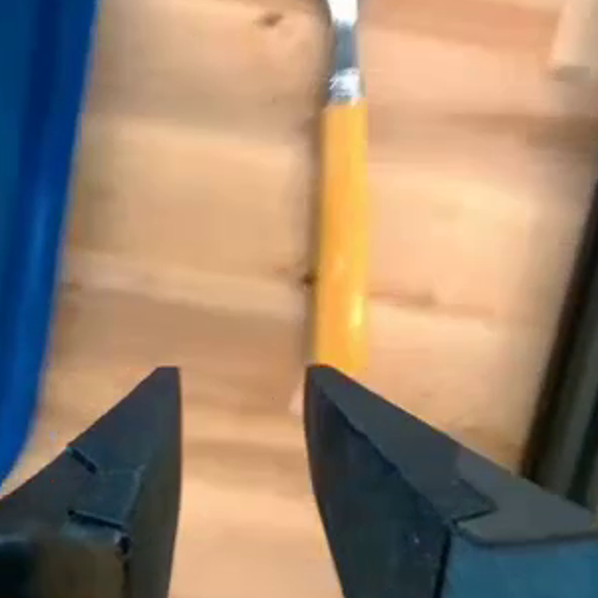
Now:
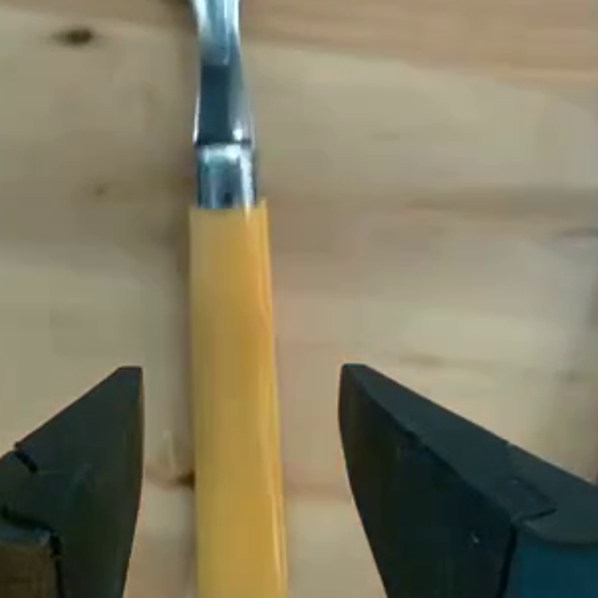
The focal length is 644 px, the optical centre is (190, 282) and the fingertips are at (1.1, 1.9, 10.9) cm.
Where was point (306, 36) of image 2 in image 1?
[388, 24]
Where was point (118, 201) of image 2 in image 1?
[282, 107]
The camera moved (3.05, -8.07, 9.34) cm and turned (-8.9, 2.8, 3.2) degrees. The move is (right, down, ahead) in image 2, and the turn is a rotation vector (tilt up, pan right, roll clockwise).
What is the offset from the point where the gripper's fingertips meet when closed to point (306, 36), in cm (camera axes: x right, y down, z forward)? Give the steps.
Same point in image 1: (388, 24)
Lens distortion: small
Without the rotation = (388, 24) rotated by (8.9, -2.8, -3.2) degrees = (350, -107)
Parallax in y = -107 - 36 = -143 px
Pixels from centre = -107 - 282 = -389 px
Depth = (focal length * move down - pixels from centre * move ahead) / parallax = (644 * (-8.07) - (-389) * 9.34) / (-143) = (-5197.08 - (-3633.26)) / (-143) = -1563.82 / (-143) = 10.9 cm
Right of the camera = (x - centre x) * depth / focal length = (306 - 190) * 10.9 / 644 = 2.0 cm
Down from the camera = (y - centre y) * depth / focal length = (36 - 282) * 10.9 / 644 = -4.2 cm
Offset = (right, down, depth) - fingertips = (2.0, -4.2, 10.9) - (1.1, 1.9, 10.9) = (0.9, -6.1, 0.0) cm
Between the fingers? no
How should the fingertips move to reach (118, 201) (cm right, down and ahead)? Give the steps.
Same point in image 1: (282, 107)
Lens distortion: small
Without the rotation = (282, 107) rotated by (8.9, -2.8, -3.2) degrees = (241, -9)
Parallax in y = -9 - 201 = -210 px
Pixels from centre = -9 - 282 = -291 px
Depth = (focal length * move down - pixels from centre * move ahead) / parallax = (644 * (-8.07) - (-291) * 9.34) / (-210) = (-5197.08 - (-2717.94)) / (-210) = -2479.14 / (-210) = 11.8 cm
Right of the camera = (x - centre x) * depth / focal length = (118 - 190) * 11.8 / 644 = -1.3 cm
Down from the camera = (y - centre y) * depth / focal length = (201 - 282) * 11.8 / 644 = -1.5 cm
Offset = (right, down, depth) - fingertips = (-1.3, -1.5, 11.8) - (1.1, 1.9, 10.9) = (-2.4, -3.4, 0.9) cm
Between the fingers? no
